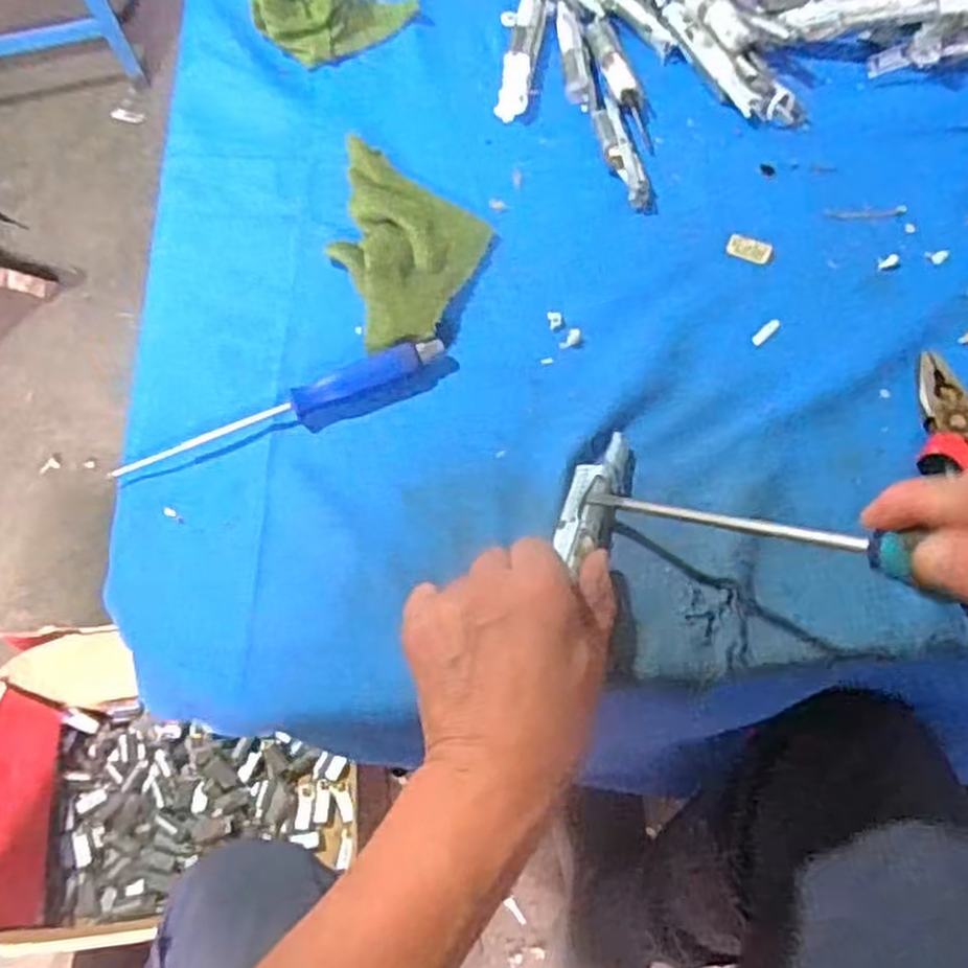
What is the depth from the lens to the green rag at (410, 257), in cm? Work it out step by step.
Opposite edges: (346, 143), (494, 238)
True size across the line of sight ≈ 10.8 cm
Apparent size = √((494 - 346)² + (238 - 143)²) = 176 px
Focal length ≈ 810 px
Depth = focal length × true size / apparent size = 810 × 10.8 / 176 = 49.7 cm
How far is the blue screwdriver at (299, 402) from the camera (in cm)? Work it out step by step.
Opposite edges: (113, 477), (446, 345)
True size across the line of sight ≈ 20.0 cm
Apparent size = √((446 - 113)² + (477 - 345)²) = 358 px
Depth = focal length × true size / apparent size = 810 × 20.0 / 358 = 45.3 cm
